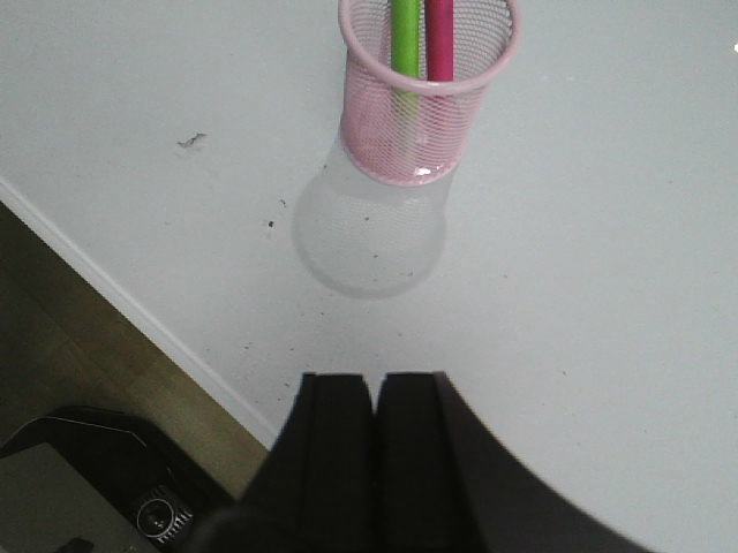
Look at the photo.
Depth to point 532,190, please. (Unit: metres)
0.361
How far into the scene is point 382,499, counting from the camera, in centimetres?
8.7
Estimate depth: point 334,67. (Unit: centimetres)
38.3
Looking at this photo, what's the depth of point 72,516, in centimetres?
73.9
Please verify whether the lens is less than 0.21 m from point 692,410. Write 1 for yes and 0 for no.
0
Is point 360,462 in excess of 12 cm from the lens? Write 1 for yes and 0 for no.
0
